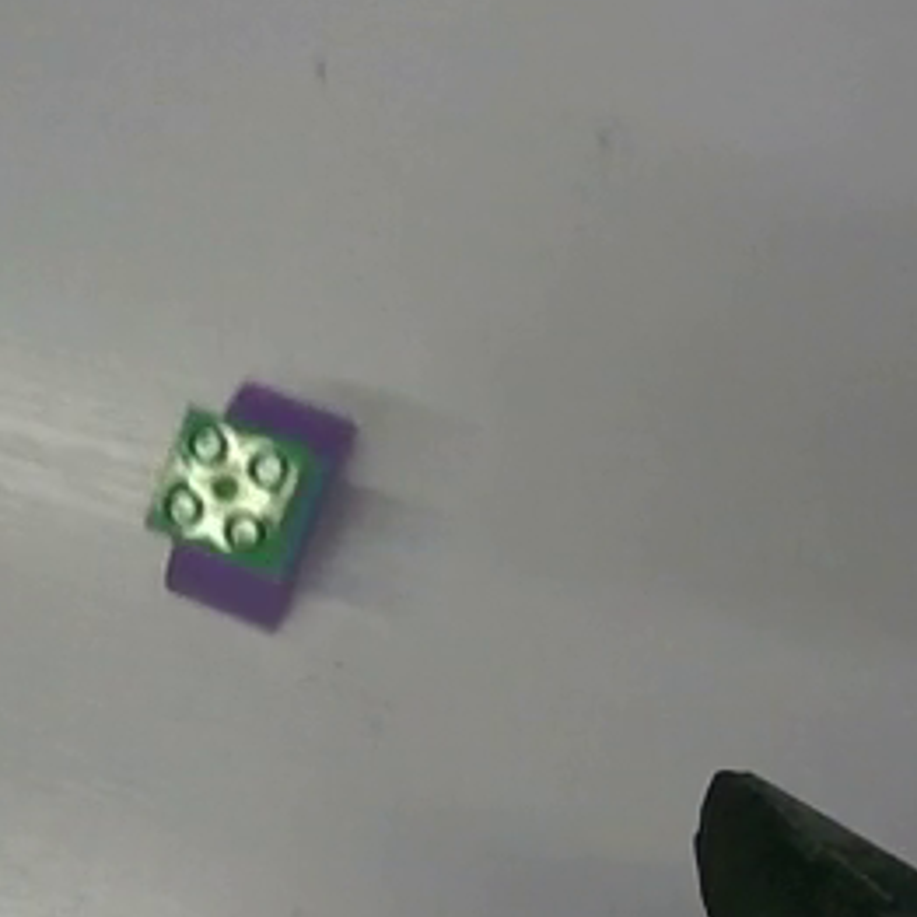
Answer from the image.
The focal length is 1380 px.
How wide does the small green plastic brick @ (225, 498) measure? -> Roughly 1.3 in.
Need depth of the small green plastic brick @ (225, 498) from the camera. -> It's roughly 12.9 in from the lens.
